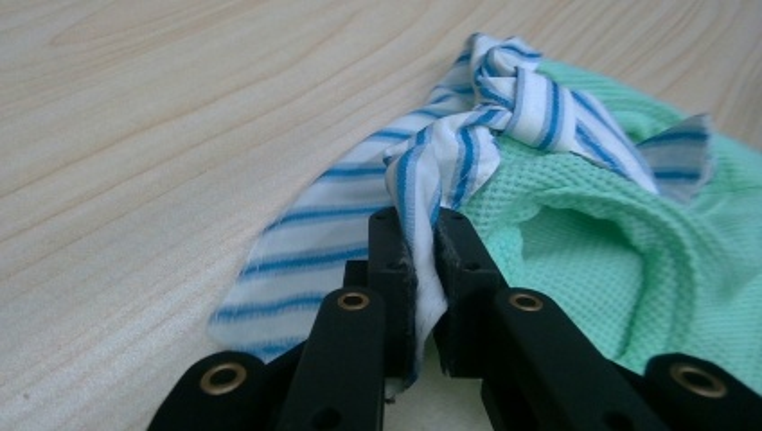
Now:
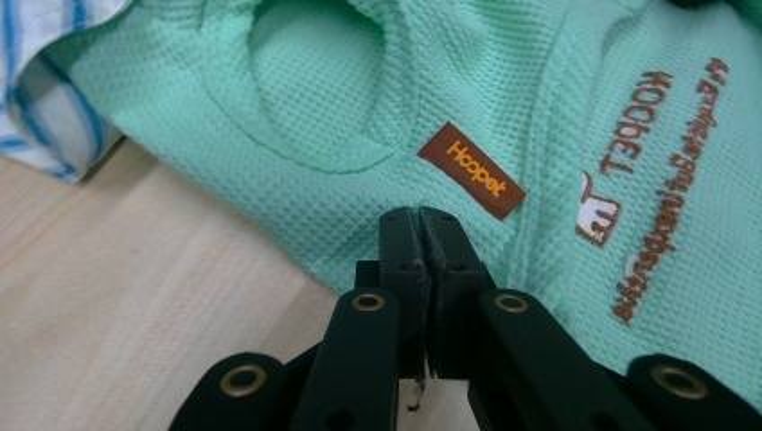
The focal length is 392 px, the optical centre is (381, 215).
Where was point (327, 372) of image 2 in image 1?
on the gripper
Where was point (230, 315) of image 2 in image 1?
out of view
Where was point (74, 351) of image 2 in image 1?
out of view
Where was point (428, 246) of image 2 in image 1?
on the gripper
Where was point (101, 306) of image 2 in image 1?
out of view
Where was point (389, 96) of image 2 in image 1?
[649, 316]
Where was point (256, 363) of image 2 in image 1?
on the gripper
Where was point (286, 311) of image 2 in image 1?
out of view
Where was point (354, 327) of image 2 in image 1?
on the gripper
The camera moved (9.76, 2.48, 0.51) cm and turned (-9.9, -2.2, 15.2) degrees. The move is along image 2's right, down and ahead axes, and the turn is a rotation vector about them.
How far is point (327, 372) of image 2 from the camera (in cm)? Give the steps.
Same point in image 1: it moves with the camera, so can't triangulate
Depth ≈ 5.4 cm
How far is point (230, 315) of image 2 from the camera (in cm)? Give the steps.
Same point in image 1: out of view, so can't triangulate
Depth ≈ 10.8 cm
